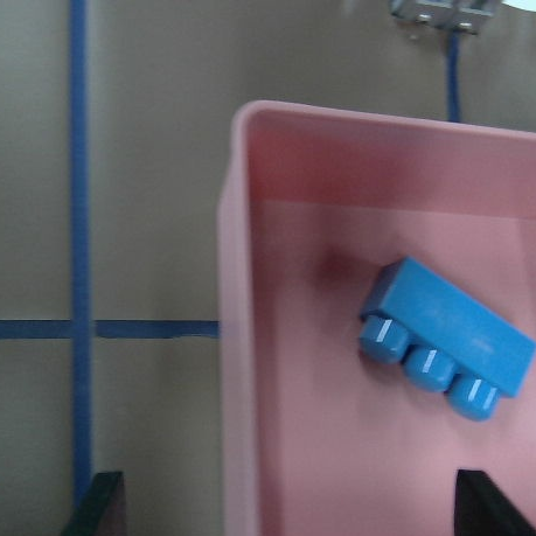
The distance between the camera and the blue brick located at (461,347) comes out to 31 cm.
Tip to tip, the blue brick located at (461,347) measures about 10 cm.
The width across the blue brick located at (461,347) works out to 6 cm.
